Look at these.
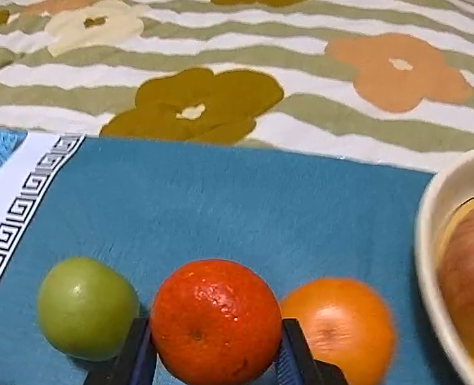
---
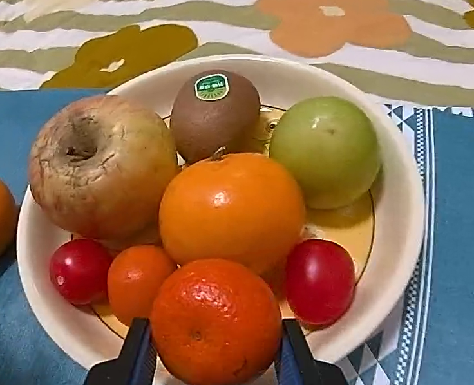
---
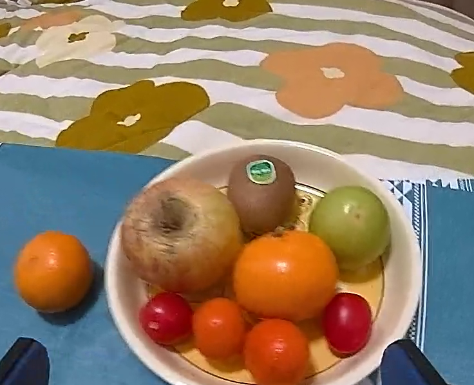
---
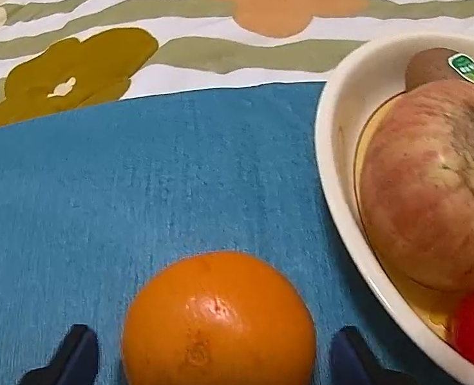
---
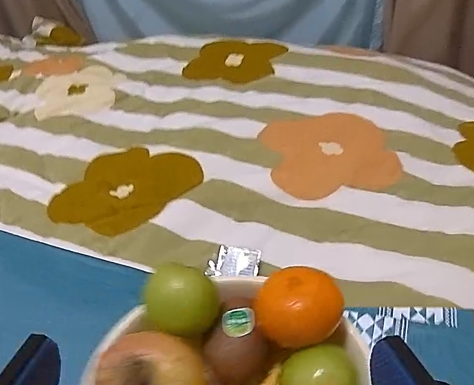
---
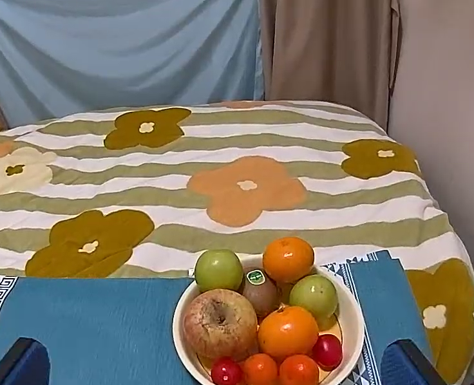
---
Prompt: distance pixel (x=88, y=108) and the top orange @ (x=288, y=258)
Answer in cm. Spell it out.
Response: One hundred forty-eight centimetres

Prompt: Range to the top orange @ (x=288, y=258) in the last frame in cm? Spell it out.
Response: Forty-two centimetres

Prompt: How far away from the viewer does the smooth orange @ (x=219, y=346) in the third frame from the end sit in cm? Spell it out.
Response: Nine centimetres

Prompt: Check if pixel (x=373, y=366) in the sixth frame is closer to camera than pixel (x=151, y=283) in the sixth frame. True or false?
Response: True

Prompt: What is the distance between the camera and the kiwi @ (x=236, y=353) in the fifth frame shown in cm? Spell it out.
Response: Twenty-five centimetres

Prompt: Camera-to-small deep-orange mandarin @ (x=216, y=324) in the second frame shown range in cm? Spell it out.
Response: Ten centimetres

